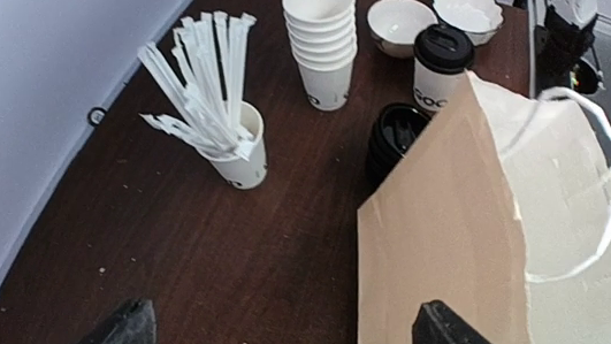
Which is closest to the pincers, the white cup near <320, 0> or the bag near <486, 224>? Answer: The bag
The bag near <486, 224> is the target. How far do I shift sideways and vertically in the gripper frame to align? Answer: Right 125 mm / down 57 mm
